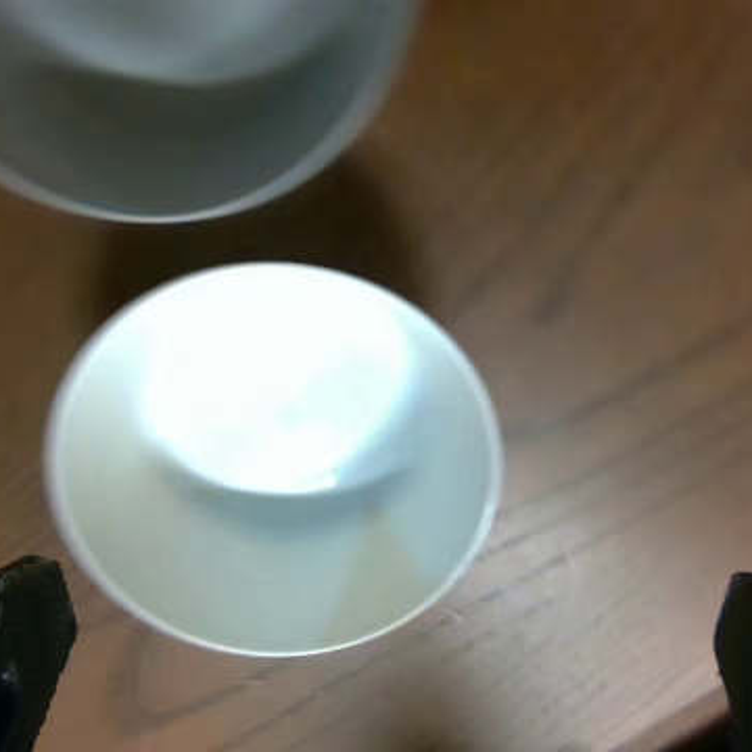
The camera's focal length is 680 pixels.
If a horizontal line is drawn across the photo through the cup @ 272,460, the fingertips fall below it.
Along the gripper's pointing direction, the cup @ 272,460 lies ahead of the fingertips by 12.4 cm.
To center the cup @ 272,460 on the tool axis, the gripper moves 3.9 cm left and 5.1 cm down.
